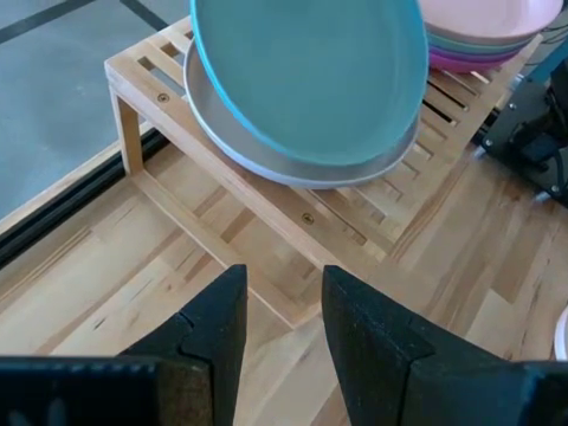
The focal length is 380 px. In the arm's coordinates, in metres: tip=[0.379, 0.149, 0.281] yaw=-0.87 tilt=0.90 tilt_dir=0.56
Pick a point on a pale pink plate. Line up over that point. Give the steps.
Pale pink plate: pixel (473, 21)
Spot straight below the gripper: (214, 393)
Offset right in the picture: about 0.188 m
Offset up in the picture: about 0.268 m
Picture right, in the arm's axes = (cos(yaw), sin(yaw)) = (cos(-0.87), sin(-0.87)) = (0.645, -0.764)
Picture up, in the arm's axes = (-sin(yaw), cos(yaw)) = (0.764, 0.645)
Move = offset right * picture right + offset up * picture up = 0.188 * (0.645, -0.764) + 0.268 * (0.764, 0.645) = (0.326, 0.029) m
Target = tip + move = (0.379, 0.149) + (0.326, 0.029) = (0.705, 0.178) m
Length of the move = sqrt(0.326^2 + 0.029^2) = 0.327 m
Lined up to begin with (within 0.02 m)? 0.327 >= 0.02, so no
